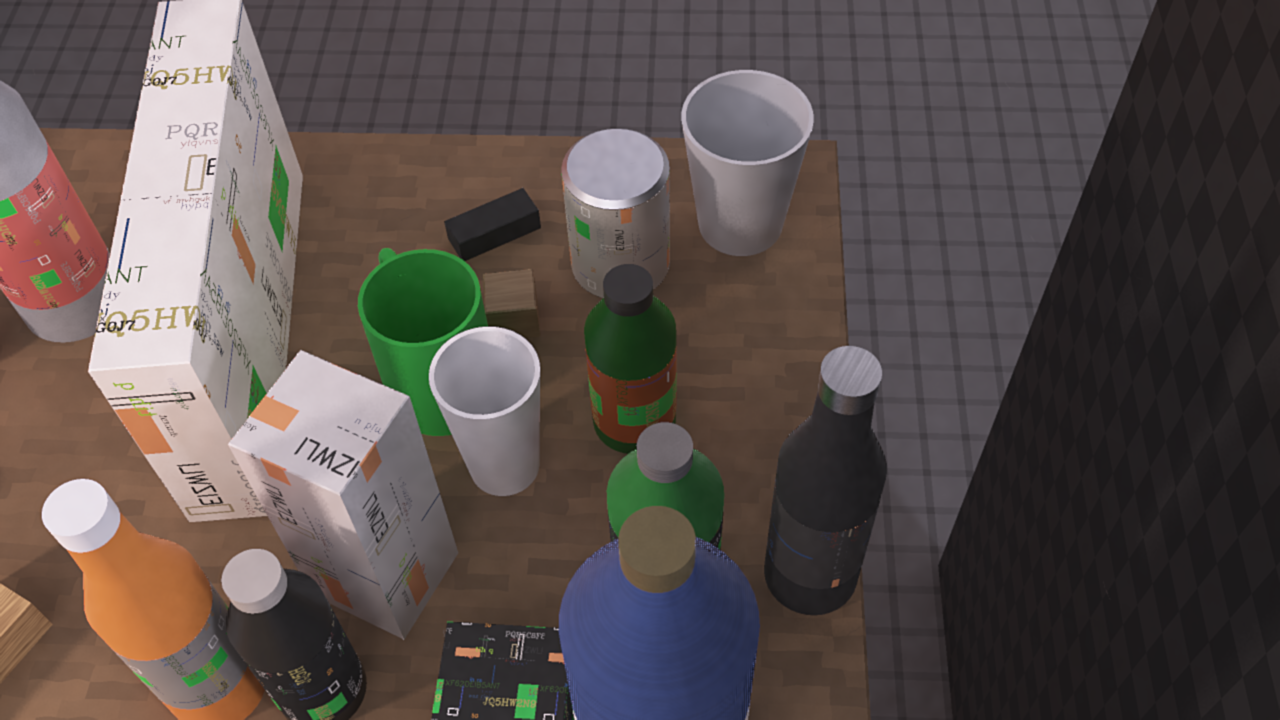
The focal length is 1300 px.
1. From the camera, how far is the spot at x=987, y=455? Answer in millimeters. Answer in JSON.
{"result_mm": 1431}
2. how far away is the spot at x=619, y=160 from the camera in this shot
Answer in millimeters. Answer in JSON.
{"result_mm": 887}
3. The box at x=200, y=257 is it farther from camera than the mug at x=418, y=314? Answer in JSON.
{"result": false}
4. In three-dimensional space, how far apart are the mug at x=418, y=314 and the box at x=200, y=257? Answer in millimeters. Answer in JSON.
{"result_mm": 179}
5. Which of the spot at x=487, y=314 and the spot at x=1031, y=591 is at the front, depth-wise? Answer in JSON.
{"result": "spot at x=487, y=314"}
